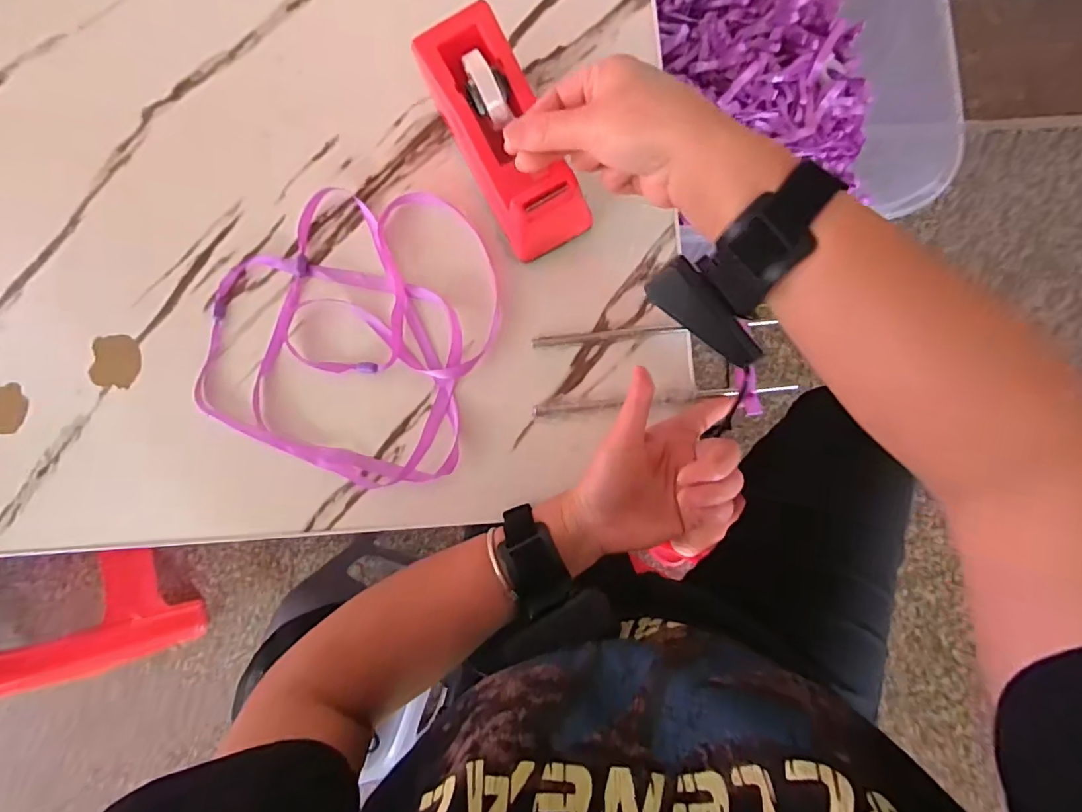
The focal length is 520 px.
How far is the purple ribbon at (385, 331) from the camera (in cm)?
39.3
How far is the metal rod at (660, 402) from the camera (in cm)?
37.1
